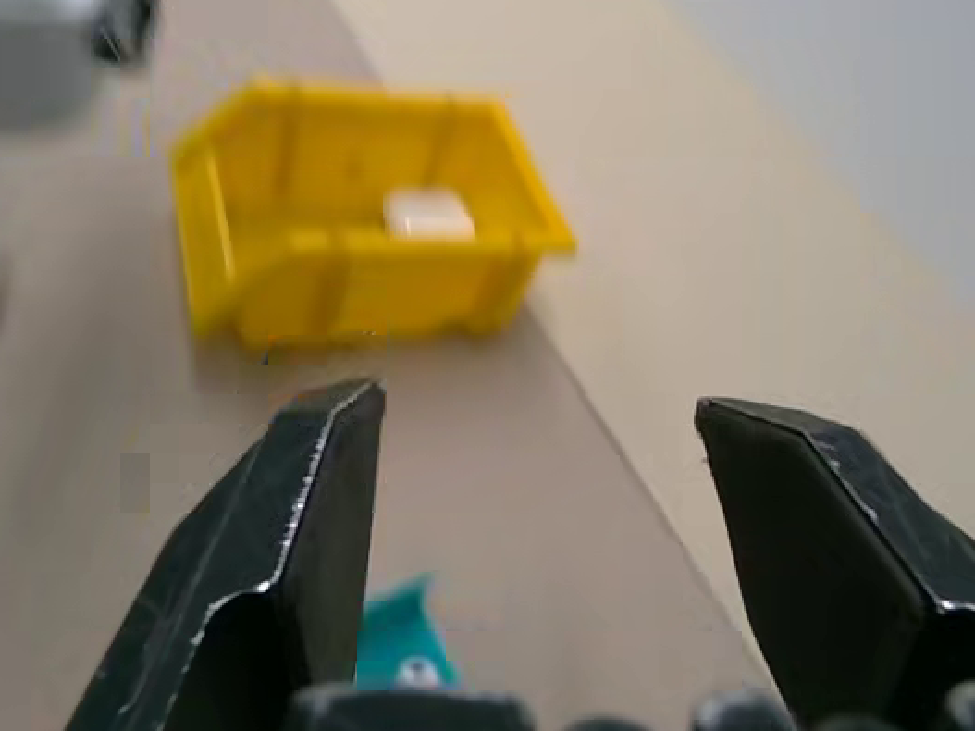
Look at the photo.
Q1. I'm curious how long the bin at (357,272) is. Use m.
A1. approx. 0.18 meters

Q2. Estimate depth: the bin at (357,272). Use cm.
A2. approx. 32 centimeters

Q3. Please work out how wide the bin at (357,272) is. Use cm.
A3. approx. 12 centimeters

